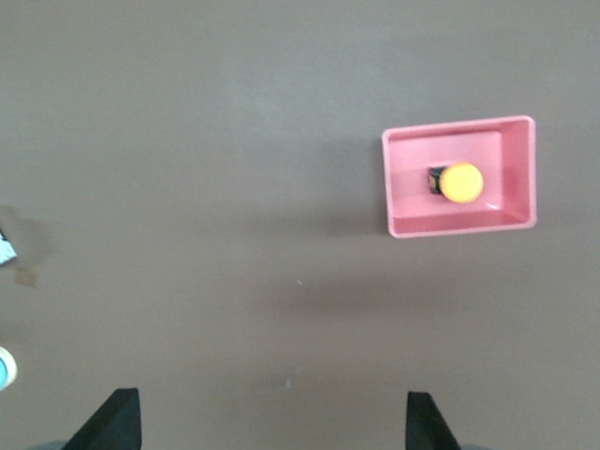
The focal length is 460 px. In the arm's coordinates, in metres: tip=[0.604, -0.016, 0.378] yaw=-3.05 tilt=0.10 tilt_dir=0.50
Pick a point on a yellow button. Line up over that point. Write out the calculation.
Yellow button: pixel (462, 183)
Where the gripper would land: (323, 239)
Gap right in the image ≈ 0.138 m
Gap up in the image ≈ 0.069 m
Image right, in the arm's axes = (cos(yaw), sin(yaw)) = (cos(-3.05), sin(-3.05)) = (-0.996, -0.091)
Image up, in the arm's axes = (-sin(yaw), cos(yaw)) = (0.091, -0.996)
Move = gap right × image right + gap up × image up = 0.138 × (-0.996, -0.091) + 0.069 × (0.091, -0.996) = (-0.131, -0.081) m
New position = tip + move = (0.604, -0.016) + (-0.131, -0.081) = (0.473, -0.097) m
Distance to move = √((-0.131)² + (-0.081)²) = 0.154 m
Lined up before moving (within 0.02 m)? 0.154 ≥ 0.02, so no
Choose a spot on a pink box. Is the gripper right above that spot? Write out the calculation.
Pink box: pixel (498, 143)
Where the gripper would land: (323, 239)
Gap right in the image ≈ 0.196 m
Gap up in the image ≈ 0.110 m
Image right, in the arm's axes = (cos(yaw), sin(yaw)) = (cos(-3.05), sin(-3.05)) = (-0.996, -0.091)
Image up, in the arm's axes = (-sin(yaw), cos(yaw)) = (0.091, -0.996)
Move = gap right × image right + gap up × image up = 0.196 × (-0.996, -0.091) + 0.110 × (0.091, -0.996) = (-0.185, -0.127) m
New position = tip + move = (0.604, -0.016) + (-0.185, -0.127) = (0.419, -0.143) m
Distance to move = √((-0.185)² + (-0.127)²) = 0.224 m
Lined up (within 0.02 m)? 0.224 ≥ 0.02, so no
